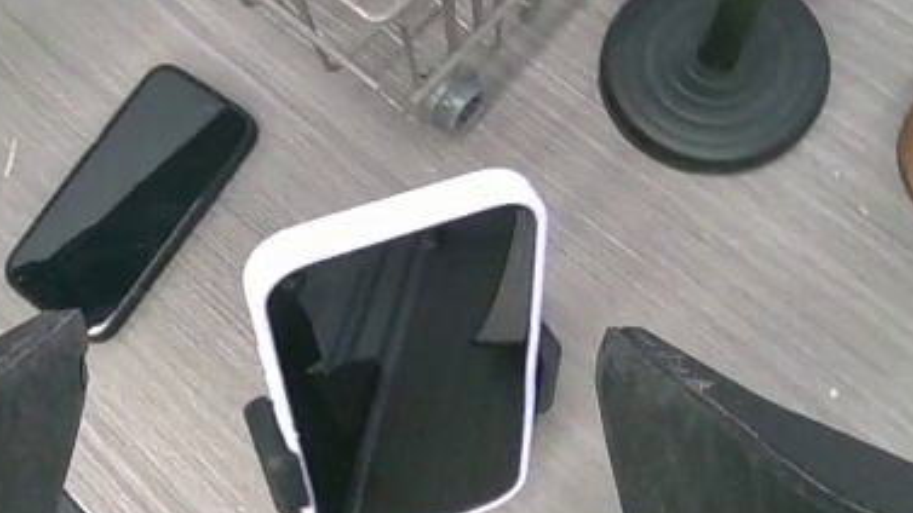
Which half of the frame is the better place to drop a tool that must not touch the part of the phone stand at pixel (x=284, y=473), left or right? Right
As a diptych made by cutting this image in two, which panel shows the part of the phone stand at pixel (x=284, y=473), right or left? Left
